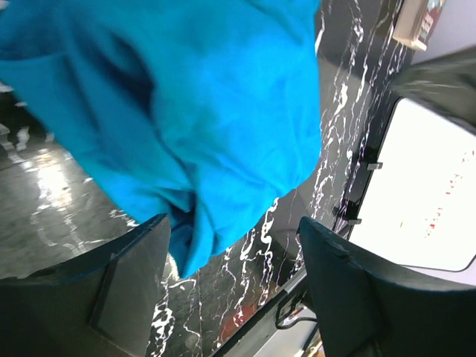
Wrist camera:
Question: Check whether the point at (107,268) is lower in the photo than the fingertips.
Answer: Yes.

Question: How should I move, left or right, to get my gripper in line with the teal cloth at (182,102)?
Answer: Going by the photo, left.

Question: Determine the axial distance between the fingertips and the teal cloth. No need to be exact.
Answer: Around 3 cm forward.

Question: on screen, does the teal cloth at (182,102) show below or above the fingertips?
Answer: In the image, the teal cloth at (182,102) is above the fingertips.

